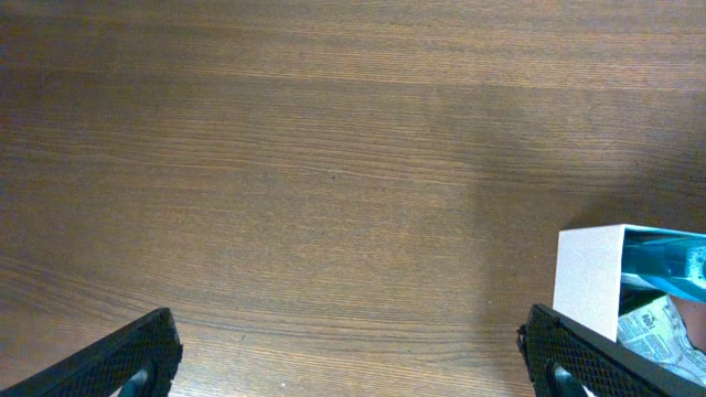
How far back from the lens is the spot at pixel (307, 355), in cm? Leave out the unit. 34.4
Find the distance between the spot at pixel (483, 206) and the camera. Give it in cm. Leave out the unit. 34.8
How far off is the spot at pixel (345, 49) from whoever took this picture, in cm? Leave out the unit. 38.7
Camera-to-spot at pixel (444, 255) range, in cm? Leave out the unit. 34.5
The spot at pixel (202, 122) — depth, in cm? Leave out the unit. 39.1
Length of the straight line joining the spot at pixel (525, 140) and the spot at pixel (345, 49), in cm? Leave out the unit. 21.0
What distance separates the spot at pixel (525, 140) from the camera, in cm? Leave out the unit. 35.3
